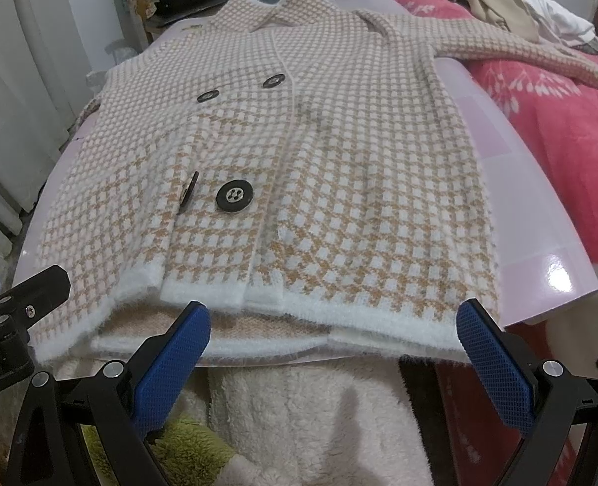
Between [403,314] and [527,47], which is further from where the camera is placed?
[527,47]

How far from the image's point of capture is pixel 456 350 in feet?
0.464

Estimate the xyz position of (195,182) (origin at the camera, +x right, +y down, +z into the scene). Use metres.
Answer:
(-0.079, -0.044, 0.218)

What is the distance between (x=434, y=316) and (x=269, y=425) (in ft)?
0.378

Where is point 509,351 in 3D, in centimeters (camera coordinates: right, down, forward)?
(5.8, 3.2, 6.7)

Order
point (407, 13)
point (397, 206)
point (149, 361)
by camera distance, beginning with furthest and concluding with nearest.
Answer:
point (407, 13), point (397, 206), point (149, 361)

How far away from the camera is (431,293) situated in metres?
0.162

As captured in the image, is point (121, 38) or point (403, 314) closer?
point (403, 314)

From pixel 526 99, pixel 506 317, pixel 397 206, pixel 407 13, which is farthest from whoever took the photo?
pixel 407 13

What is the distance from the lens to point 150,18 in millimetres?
1027

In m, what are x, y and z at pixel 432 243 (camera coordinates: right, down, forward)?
(0.084, 0.001, 0.180)

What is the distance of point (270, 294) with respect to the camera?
0.172 m

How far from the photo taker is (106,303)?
17.9 centimetres

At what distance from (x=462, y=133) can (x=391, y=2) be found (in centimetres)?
50.1

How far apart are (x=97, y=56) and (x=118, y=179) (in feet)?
5.399

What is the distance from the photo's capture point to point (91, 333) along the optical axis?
0.177 m

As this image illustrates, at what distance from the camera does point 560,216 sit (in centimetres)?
18.4

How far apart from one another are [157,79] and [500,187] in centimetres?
46.0

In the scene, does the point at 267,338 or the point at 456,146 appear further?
the point at 456,146

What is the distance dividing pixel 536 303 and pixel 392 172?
0.145 m

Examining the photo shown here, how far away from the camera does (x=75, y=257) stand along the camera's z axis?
0.206 meters

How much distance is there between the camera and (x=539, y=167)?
214 mm

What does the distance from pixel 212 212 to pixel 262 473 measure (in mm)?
174
